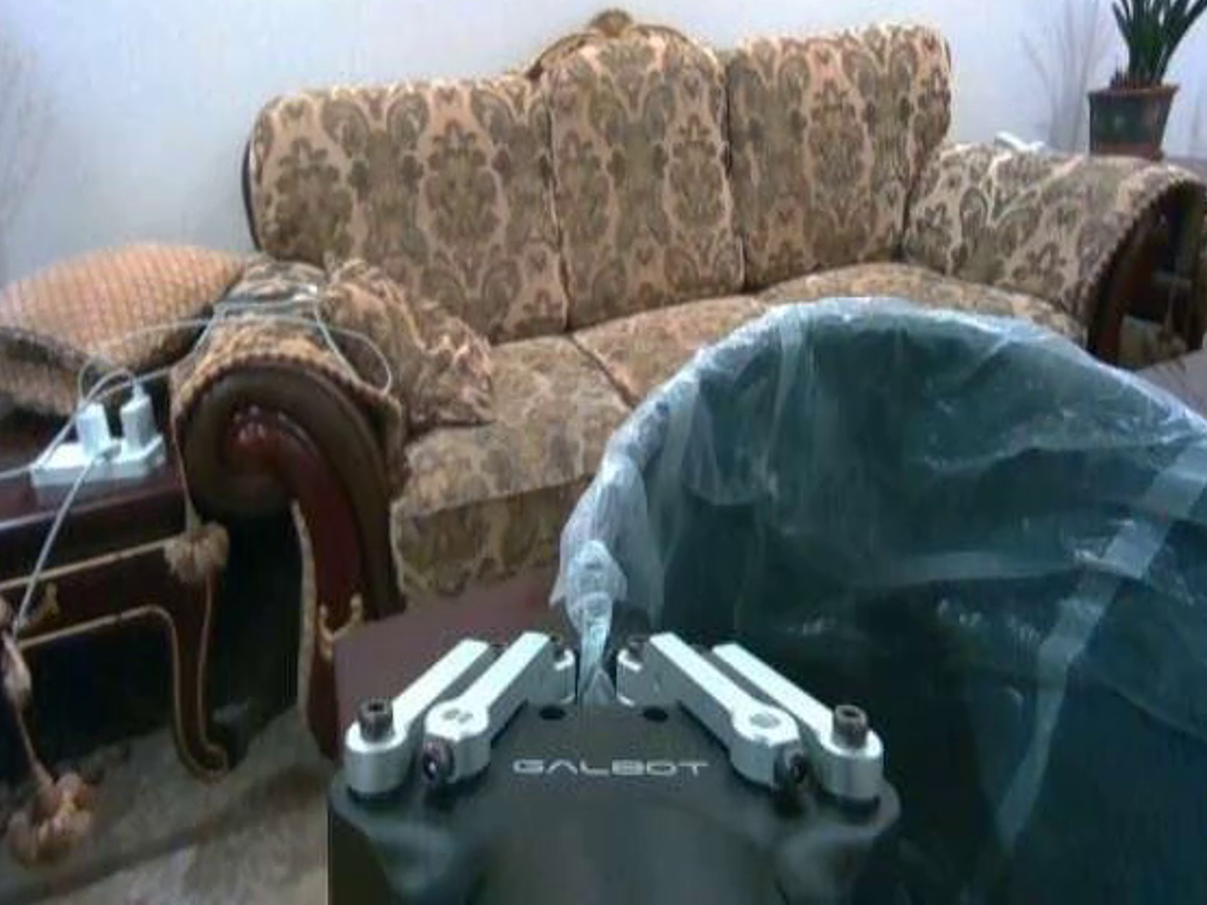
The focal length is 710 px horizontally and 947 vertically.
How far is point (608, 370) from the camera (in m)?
1.669
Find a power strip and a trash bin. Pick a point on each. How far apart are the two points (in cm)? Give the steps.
Power strip: at (140, 454), depth ≈ 125.3 cm
Trash bin: at (945, 515), depth ≈ 23.8 cm
Offset across the image ≈ 87.4 cm
Depth offset = 125.3 - 23.8 = 101.5 cm
Straight-line distance = sqrt(offset across the image^2 + depth offset^2) = sqrt(87.4^2 + 101.5^2) = 133.9 cm
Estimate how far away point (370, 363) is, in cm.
137.0
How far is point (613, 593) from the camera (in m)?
0.196
